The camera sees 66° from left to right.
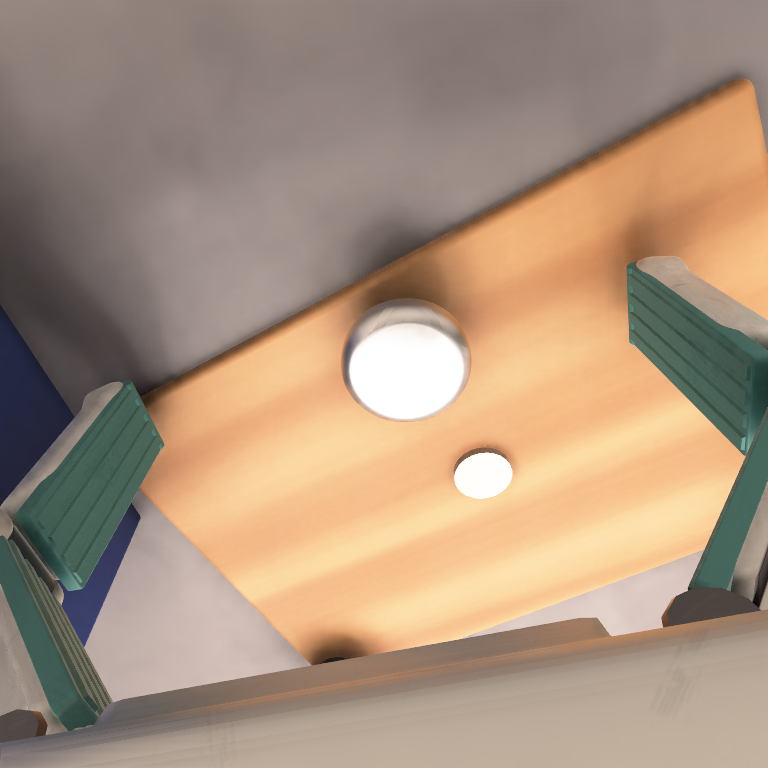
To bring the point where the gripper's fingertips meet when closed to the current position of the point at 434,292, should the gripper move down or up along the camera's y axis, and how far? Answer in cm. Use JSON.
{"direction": "up", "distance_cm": 2.0}

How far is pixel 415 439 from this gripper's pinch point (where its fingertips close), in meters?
0.038

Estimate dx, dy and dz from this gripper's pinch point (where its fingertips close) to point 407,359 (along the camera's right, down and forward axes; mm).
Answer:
(8, 1, -17)

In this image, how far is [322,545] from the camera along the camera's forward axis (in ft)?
0.724

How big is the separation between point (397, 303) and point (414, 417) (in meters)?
0.033

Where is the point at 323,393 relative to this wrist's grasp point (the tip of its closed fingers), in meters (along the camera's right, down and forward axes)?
(-0.018, 0.010, 0.016)

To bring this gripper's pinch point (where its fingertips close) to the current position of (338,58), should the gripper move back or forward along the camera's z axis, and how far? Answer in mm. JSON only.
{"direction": "back", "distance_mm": 26}

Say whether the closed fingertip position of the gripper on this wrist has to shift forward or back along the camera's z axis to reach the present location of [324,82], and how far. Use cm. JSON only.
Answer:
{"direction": "back", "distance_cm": 2.4}

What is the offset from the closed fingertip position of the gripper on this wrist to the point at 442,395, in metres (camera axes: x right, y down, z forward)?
(0.018, 0.010, -0.011)

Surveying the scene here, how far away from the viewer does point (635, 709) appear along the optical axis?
4.4cm

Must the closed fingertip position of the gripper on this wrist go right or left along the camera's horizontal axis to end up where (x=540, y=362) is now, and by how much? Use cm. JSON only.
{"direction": "right", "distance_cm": 5.1}

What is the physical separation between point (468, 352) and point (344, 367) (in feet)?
0.110

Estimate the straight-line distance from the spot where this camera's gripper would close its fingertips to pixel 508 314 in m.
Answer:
0.041

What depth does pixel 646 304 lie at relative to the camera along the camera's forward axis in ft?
0.499

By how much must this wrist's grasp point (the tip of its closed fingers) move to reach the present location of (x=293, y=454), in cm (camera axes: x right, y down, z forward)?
(-2.9, 3.1, 2.7)

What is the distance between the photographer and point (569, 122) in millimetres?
155

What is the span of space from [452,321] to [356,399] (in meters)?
0.034

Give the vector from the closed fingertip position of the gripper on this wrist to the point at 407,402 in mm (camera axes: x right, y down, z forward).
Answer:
(8, 12, -10)

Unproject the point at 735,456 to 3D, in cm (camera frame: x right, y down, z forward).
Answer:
(12.3, 2.5, 20.5)

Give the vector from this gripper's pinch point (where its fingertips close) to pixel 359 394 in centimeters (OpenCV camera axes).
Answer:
(-0.5, 1.0, -1.2)
